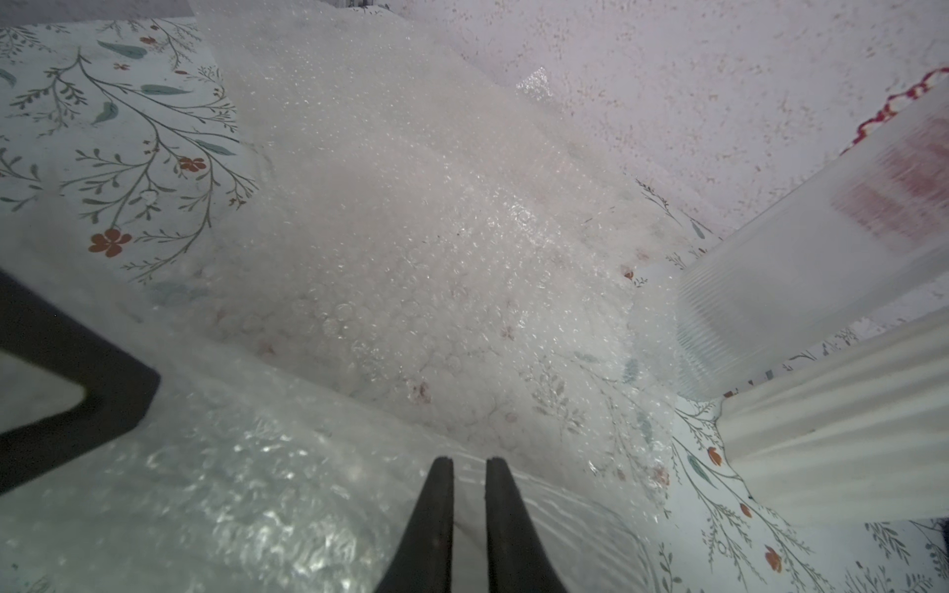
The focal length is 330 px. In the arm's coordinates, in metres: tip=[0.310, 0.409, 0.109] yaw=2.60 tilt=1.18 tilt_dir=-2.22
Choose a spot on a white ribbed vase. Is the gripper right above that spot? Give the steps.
White ribbed vase: at (835, 437)
Spot straight below the gripper: (425, 526)
Error right in the image ≈ 0.222 m
Error up in the image ≈ 0.041 m
Image right, in the arm's axes = (cos(yaw), sin(yaw)) = (cos(2.60), sin(2.60)) = (-0.857, 0.516)
Image up, in the arm's axes = (-sin(yaw), cos(yaw)) = (-0.516, -0.857)
Move = error right × image right + error up × image up = 0.222 × (-0.857, 0.516) + 0.041 × (-0.516, -0.857) = (-0.211, 0.079) m
Goal = tip + move = (0.310, 0.409) + (-0.211, 0.079) = (0.099, 0.488) m
Length of the move = √((-0.211)² + 0.079²) = 0.225 m
Lined up (within 0.02 m)? 0.225 ≥ 0.02, so no
